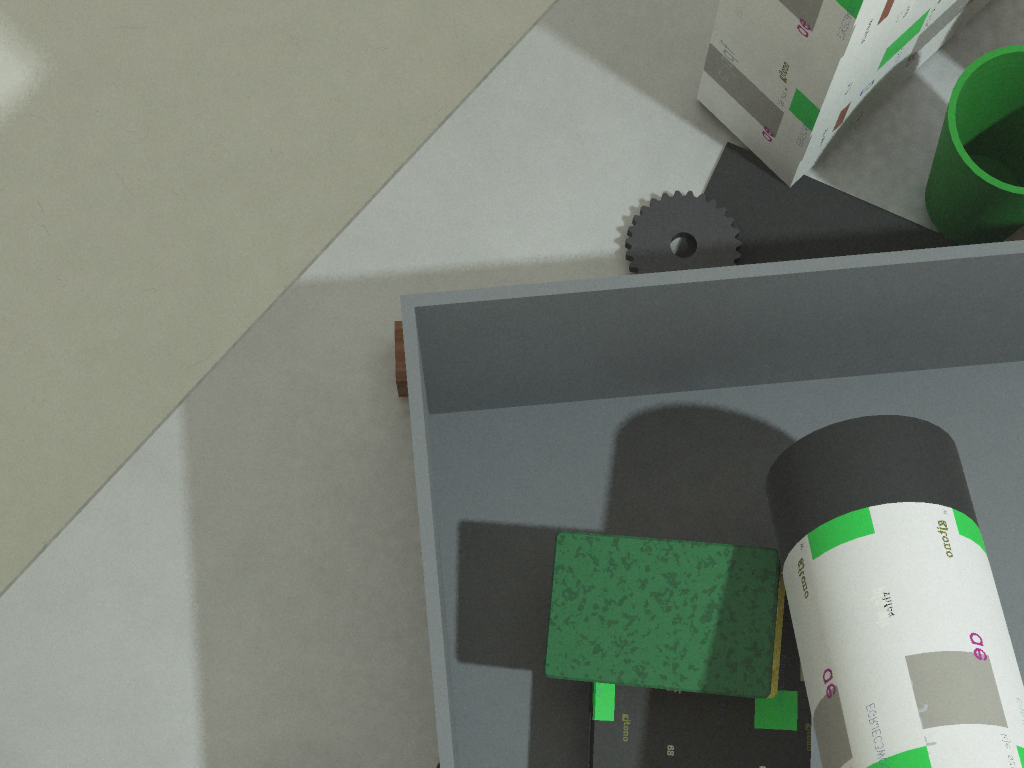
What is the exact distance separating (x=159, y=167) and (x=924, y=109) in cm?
88.2

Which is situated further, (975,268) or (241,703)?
(241,703)

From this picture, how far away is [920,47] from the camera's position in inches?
36.94

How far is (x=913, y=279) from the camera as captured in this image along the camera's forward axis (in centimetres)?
79.9

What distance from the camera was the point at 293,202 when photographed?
1.711 m

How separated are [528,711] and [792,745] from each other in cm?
11.6

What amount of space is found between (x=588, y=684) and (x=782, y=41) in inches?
11.02

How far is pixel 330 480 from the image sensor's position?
3.050 ft

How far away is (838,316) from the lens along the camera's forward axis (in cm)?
84.0

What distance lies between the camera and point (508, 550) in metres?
0.919

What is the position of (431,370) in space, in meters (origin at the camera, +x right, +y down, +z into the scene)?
(-0.032, -0.005, 0.861)

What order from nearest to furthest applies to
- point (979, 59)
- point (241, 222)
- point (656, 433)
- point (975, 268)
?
point (975, 268), point (979, 59), point (656, 433), point (241, 222)

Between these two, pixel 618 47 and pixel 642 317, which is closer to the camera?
pixel 642 317

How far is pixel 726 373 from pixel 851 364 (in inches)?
2.16

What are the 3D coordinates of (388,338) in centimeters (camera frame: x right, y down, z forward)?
(-5.5, -2.0, 94.6)

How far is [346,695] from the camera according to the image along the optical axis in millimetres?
907

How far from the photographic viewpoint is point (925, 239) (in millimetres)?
957
